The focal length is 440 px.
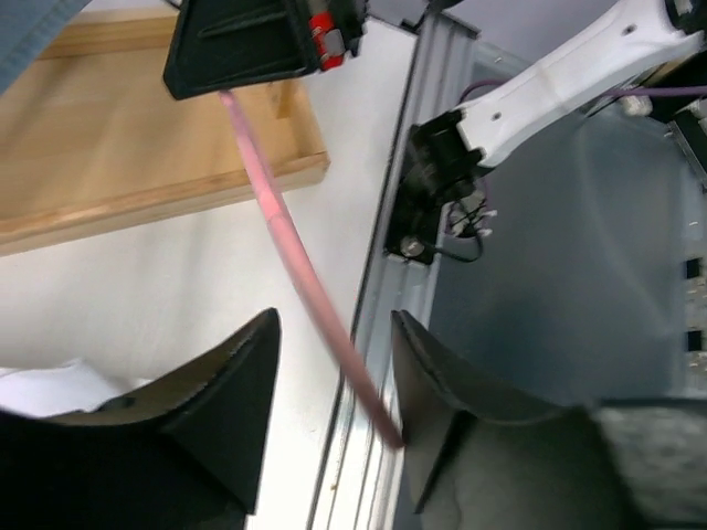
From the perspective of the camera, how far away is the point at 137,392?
0.081 meters

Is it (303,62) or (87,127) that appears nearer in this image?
(303,62)

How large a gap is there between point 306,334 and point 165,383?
422mm

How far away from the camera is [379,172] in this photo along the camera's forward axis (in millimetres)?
581

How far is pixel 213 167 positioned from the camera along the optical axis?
516mm

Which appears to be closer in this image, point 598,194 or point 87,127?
point 87,127

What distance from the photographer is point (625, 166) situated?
708 mm

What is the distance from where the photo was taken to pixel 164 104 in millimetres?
520

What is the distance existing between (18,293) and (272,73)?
410 millimetres

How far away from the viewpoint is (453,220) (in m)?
0.586

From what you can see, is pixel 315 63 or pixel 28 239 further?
pixel 28 239

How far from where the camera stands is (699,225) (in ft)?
2.360

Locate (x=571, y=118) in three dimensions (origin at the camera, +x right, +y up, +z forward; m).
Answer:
(0.360, 0.247, 0.703)

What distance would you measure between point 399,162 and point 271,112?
0.180 m

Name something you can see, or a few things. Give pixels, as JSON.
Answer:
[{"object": "bar", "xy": [291, 250]}]

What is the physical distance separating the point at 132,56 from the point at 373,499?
593 mm

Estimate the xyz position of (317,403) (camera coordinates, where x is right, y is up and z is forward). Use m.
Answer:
(-0.038, -0.150, 0.488)

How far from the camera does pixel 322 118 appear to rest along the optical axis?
0.580m
